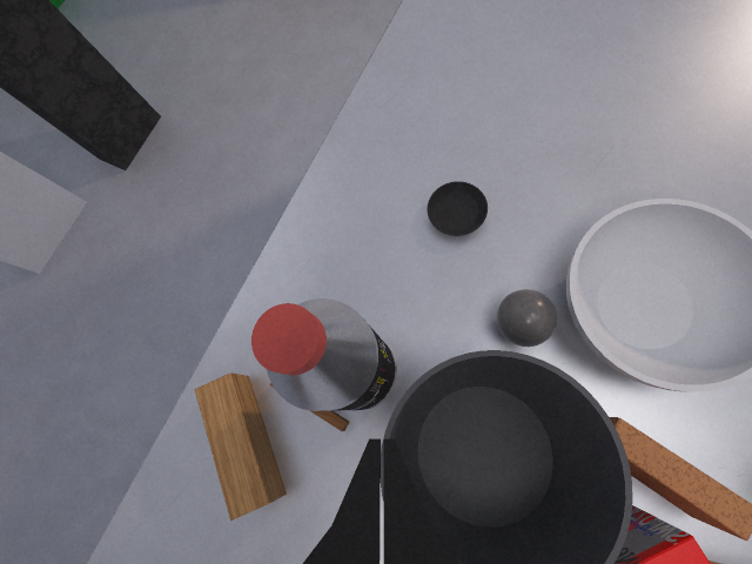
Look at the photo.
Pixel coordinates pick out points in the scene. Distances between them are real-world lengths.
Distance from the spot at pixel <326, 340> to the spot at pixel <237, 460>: 173 mm
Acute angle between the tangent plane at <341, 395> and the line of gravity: 25°
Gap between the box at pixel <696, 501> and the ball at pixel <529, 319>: 60 mm
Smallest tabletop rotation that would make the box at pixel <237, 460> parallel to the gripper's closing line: 66°
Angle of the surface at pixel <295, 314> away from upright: 90°
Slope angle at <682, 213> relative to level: 82°
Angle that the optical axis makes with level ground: 72°
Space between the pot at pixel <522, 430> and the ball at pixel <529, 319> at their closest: 25 mm
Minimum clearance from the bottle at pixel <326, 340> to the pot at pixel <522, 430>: 18 mm
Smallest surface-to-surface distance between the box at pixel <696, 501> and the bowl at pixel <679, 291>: 29 mm
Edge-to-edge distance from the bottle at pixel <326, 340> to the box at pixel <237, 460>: 57 mm
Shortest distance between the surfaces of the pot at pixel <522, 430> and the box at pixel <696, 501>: 7 mm
